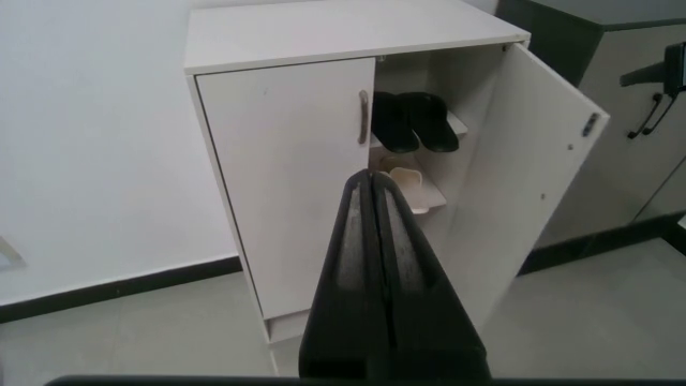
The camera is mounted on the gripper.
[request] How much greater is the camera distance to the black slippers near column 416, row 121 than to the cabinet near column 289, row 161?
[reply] 6.9 inches
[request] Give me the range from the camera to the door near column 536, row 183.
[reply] 24.0 inches
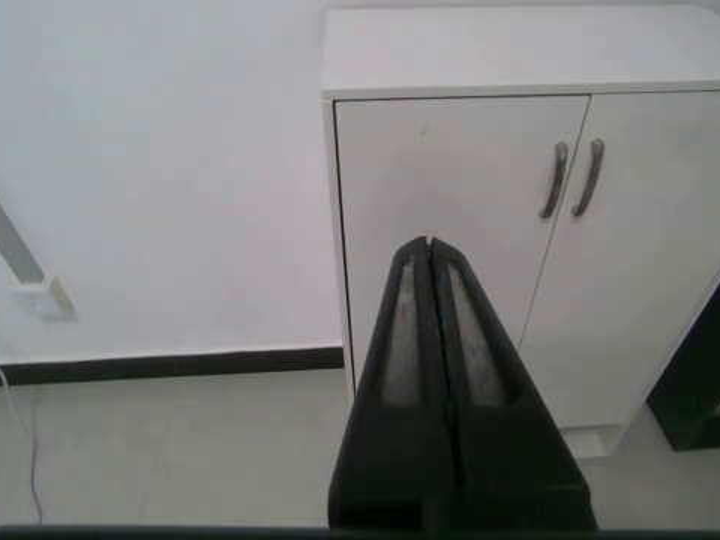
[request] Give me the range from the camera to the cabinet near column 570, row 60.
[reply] 19.9 inches
